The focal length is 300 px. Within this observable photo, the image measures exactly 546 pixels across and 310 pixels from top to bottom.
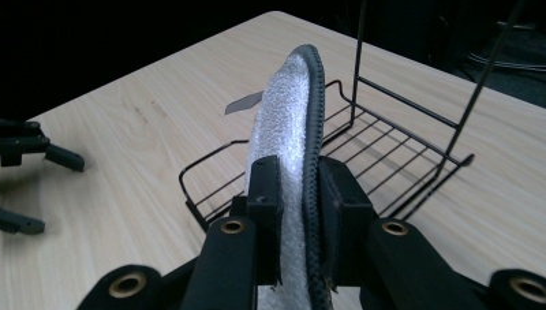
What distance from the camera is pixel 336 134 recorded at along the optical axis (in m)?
0.332

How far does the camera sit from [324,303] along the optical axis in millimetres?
79

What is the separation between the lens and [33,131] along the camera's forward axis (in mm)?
324

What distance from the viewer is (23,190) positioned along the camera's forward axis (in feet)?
1.125

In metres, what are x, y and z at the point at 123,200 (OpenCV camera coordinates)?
(-0.159, 0.048, 0.311)

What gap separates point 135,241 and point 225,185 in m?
0.099

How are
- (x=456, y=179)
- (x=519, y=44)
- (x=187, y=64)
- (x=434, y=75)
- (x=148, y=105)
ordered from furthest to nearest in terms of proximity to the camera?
(x=519, y=44), (x=187, y=64), (x=148, y=105), (x=434, y=75), (x=456, y=179)

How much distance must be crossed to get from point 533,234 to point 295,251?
0.803ft

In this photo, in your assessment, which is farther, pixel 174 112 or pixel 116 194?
pixel 174 112

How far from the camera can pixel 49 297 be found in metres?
0.248

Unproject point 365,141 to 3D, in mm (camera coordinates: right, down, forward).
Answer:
(99, -15, 322)

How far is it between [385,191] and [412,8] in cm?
104.8

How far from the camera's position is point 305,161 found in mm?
96

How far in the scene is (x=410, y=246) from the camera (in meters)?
0.062

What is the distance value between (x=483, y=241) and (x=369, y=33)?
3.923ft

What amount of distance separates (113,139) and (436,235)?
1.242 feet

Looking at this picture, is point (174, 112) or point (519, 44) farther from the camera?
point (519, 44)

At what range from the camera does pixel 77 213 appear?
30.8 centimetres

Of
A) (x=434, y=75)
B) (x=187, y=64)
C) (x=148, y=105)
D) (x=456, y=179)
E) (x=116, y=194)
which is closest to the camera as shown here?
(x=456, y=179)

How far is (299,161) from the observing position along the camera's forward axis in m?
0.097

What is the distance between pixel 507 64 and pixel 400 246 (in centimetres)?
166.5

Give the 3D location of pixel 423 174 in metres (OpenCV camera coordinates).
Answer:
(0.142, 0.018, 0.282)

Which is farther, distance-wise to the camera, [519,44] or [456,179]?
[519,44]
